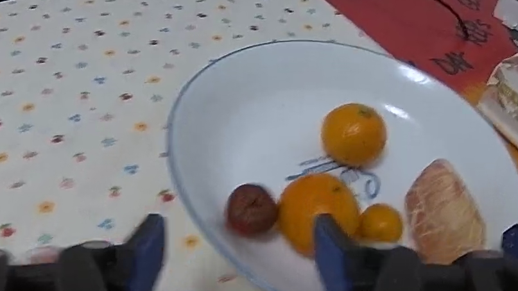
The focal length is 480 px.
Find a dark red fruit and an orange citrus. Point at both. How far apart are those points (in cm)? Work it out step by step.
Dark red fruit: at (251, 211), depth ≈ 22.2 cm
Orange citrus: at (309, 197), depth ≈ 22.3 cm
Difference across the image ≈ 2.8 cm
Depth difference = 22.3 - 22.2 = 0.1 cm
Distance = √(difference across the image² + depth difference²) = √(2.8² + 0.1²) = 2.8 cm
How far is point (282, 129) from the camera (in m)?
0.300
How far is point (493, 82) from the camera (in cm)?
34.5
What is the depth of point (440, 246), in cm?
22.5
